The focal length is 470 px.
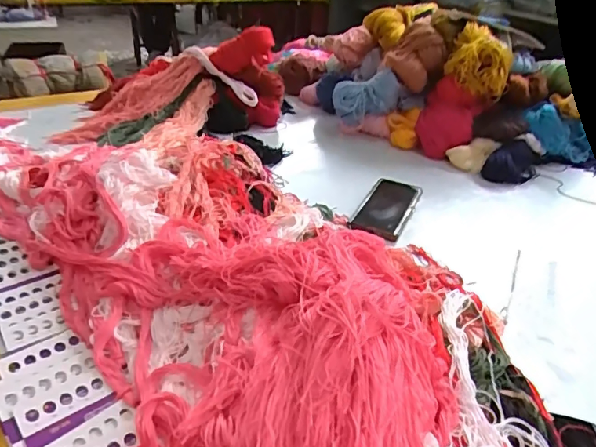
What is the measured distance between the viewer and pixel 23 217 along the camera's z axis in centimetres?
63.3

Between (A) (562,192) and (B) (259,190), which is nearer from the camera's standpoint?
(B) (259,190)

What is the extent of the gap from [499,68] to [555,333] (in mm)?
561

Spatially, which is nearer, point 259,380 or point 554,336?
point 259,380

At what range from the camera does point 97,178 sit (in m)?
0.585

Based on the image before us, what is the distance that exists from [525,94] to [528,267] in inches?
15.99

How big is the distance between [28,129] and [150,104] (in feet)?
0.809

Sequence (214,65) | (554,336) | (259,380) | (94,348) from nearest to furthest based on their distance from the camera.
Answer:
1. (259,380)
2. (94,348)
3. (554,336)
4. (214,65)

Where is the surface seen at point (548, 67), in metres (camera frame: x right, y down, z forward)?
(0.503, -0.313, 0.947)

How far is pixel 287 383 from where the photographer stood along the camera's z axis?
35.1 cm

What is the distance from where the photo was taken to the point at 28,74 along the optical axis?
186.0 centimetres

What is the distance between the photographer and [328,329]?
0.361 m

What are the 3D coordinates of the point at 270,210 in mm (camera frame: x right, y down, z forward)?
(-37, -18, 649)

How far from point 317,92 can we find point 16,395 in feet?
2.807

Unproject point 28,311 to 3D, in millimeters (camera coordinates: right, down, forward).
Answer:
(-281, 92, 492)

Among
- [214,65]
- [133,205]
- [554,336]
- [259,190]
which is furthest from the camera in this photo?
[214,65]

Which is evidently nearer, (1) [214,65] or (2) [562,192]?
(2) [562,192]

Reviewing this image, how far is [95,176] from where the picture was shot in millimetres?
588

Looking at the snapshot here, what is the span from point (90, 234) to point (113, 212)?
0.135 feet

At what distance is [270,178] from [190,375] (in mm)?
419

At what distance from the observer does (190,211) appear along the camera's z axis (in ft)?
1.949

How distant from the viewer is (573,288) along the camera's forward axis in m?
0.591

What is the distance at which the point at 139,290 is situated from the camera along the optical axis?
0.482 metres
